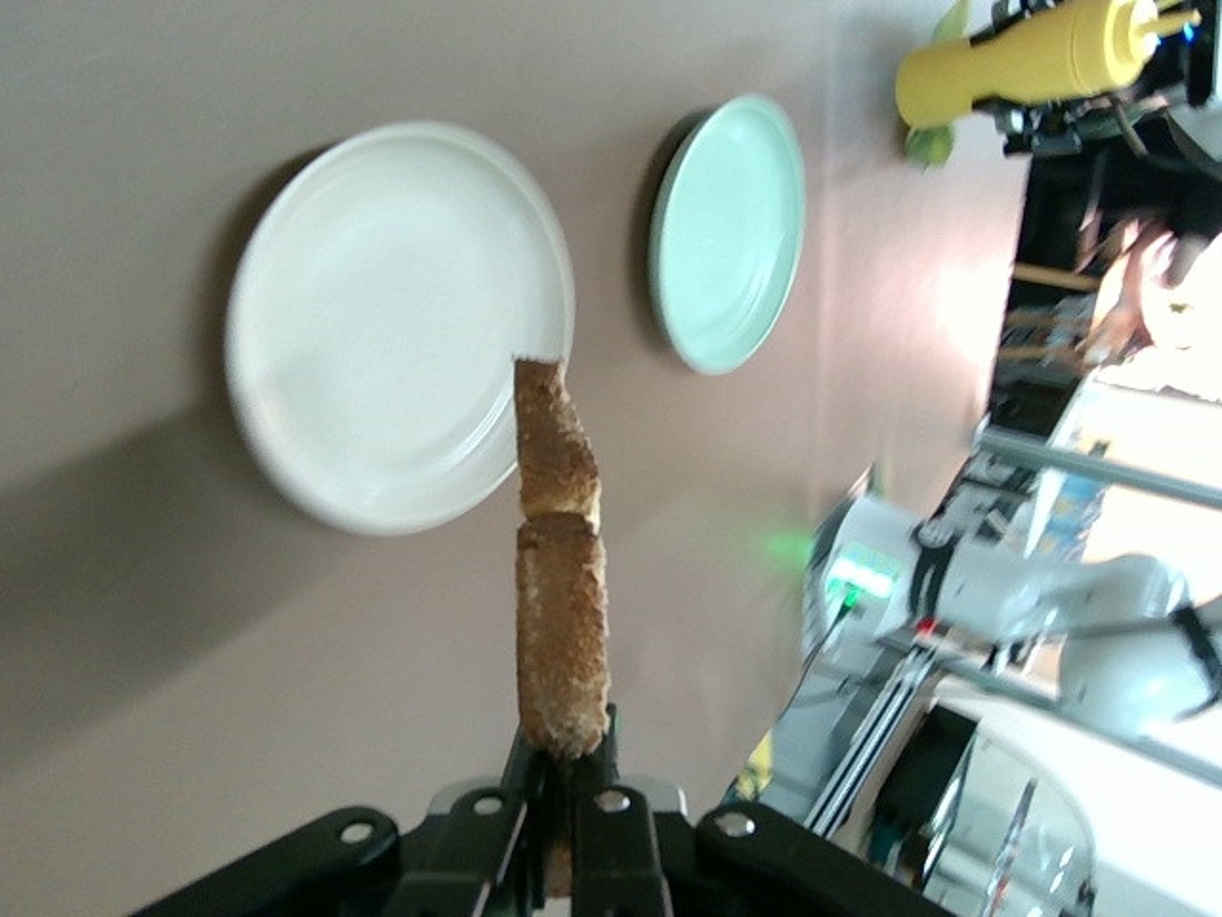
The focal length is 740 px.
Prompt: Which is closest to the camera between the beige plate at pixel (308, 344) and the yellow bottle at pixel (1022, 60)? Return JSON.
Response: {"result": "beige plate"}

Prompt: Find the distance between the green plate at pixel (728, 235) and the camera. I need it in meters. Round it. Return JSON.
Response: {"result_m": 0.61}

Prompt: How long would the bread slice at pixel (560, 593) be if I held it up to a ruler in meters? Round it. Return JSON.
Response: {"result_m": 0.05}

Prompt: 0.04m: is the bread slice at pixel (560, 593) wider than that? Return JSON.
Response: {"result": false}

